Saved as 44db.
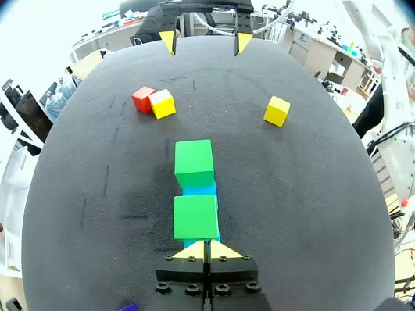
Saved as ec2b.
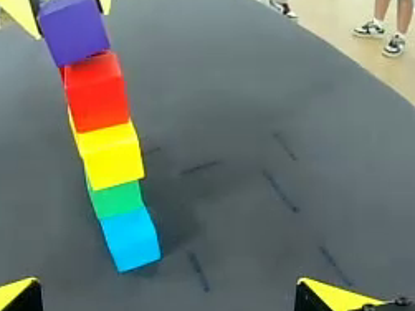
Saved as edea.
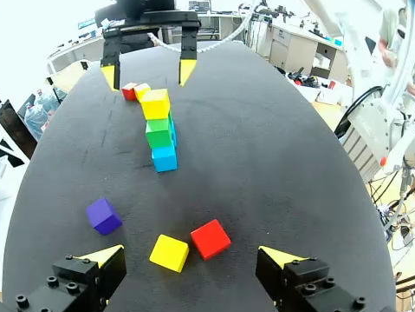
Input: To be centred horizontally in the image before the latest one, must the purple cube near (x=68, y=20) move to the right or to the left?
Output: right
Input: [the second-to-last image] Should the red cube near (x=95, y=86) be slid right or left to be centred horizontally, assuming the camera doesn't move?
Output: right
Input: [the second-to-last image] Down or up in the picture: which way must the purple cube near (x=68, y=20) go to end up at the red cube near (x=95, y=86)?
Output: down
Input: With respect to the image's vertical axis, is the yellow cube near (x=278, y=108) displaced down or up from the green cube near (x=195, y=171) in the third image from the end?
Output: up
